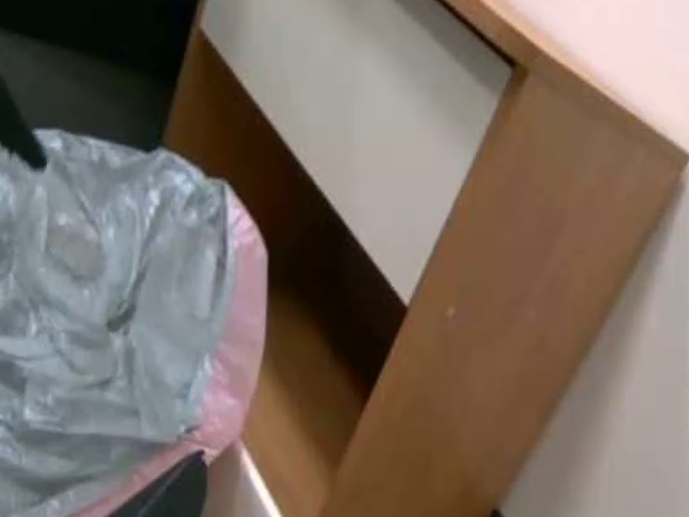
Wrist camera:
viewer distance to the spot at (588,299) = 61 cm
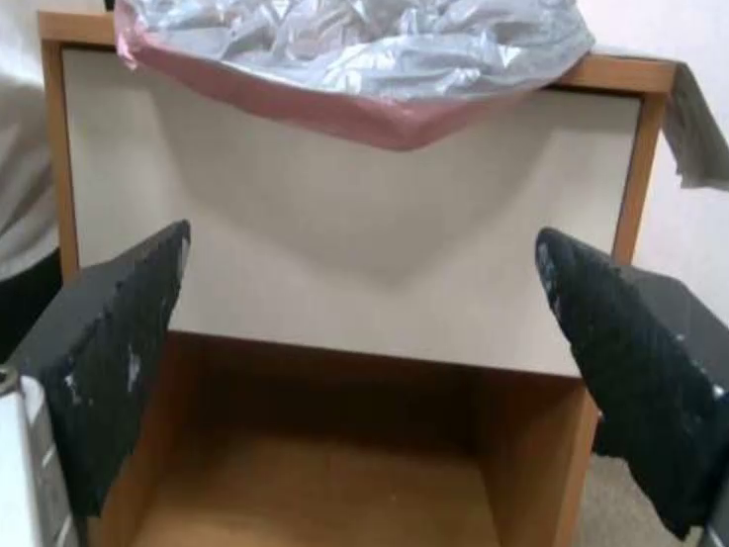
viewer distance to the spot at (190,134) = 30 cm
